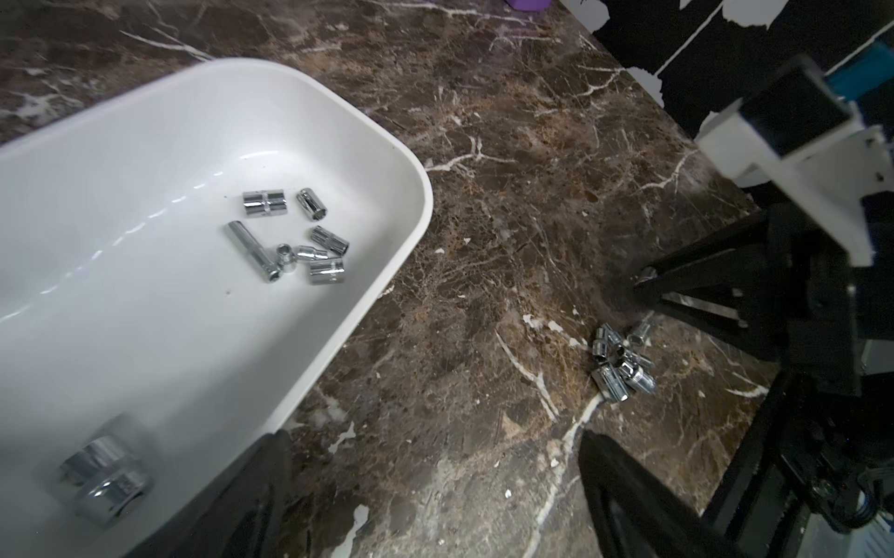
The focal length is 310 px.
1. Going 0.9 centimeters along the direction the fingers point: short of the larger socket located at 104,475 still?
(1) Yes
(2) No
(1) Yes
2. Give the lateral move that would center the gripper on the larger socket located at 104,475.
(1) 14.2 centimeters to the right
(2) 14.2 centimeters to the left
(2) 14.2 centimeters to the left
